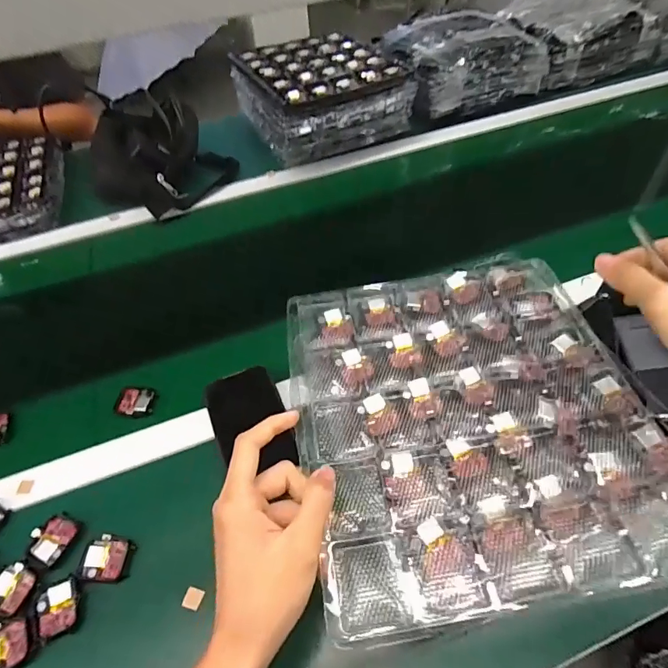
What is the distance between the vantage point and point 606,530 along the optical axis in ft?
1.021

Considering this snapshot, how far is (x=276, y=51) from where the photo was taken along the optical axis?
0.876 meters

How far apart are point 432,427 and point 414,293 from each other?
0.159m

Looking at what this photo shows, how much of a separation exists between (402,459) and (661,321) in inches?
8.18

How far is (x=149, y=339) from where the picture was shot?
2.492 ft

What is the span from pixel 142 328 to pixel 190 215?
0.684ft

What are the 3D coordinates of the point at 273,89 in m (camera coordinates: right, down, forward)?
(-0.104, -0.421, 0.764)

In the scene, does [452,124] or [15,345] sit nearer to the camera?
[15,345]

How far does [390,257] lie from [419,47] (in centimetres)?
42.2

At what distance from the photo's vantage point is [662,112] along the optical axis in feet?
3.707

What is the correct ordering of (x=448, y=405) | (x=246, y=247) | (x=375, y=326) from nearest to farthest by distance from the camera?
(x=448, y=405) < (x=375, y=326) < (x=246, y=247)

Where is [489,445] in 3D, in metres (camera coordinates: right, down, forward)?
(0.126, 0.091, 0.359)

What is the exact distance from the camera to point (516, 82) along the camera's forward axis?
35.17 inches

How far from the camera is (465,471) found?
34.4 cm

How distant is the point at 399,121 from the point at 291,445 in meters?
0.723

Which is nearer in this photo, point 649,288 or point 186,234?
point 649,288

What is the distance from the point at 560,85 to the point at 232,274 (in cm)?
80.2

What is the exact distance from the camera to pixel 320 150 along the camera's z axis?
0.822 m

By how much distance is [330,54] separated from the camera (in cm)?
86.9

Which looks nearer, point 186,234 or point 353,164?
point 186,234

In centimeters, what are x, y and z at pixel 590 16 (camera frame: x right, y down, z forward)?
(52.7, -65.1, 91.0)

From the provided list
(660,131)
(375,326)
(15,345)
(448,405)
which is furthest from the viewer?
(660,131)

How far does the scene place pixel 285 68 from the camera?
2.695ft
